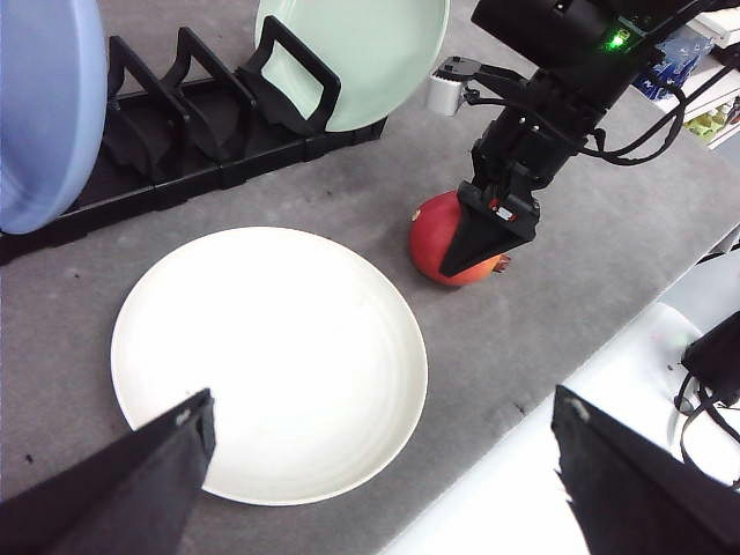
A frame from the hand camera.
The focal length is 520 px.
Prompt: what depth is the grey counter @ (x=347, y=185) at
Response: 50cm

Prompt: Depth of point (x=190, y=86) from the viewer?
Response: 48cm

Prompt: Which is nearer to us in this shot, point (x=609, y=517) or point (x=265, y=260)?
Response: point (x=609, y=517)

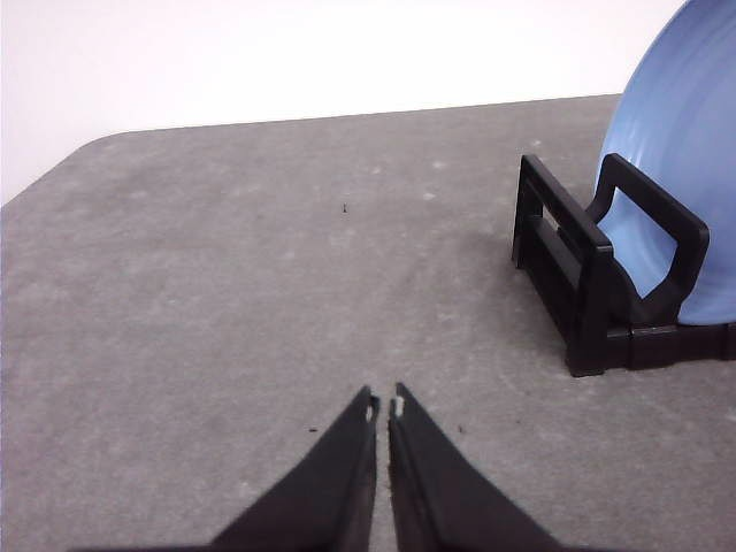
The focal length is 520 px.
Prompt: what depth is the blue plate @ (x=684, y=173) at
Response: 33cm

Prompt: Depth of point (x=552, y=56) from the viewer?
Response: 67cm

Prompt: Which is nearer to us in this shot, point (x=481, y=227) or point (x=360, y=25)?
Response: point (x=481, y=227)

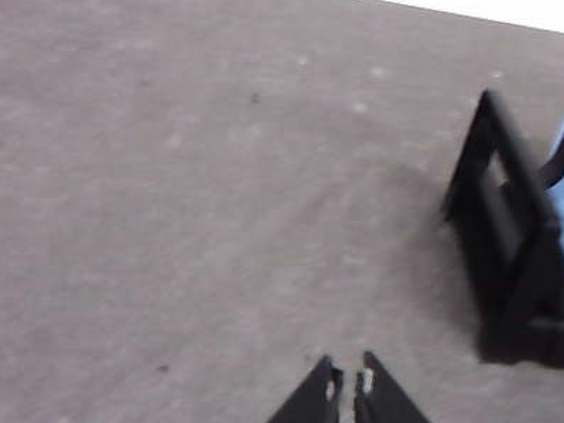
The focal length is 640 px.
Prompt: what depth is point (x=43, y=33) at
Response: 51cm

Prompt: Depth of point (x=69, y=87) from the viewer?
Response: 44cm

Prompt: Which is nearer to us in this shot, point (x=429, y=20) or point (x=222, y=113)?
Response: point (x=222, y=113)

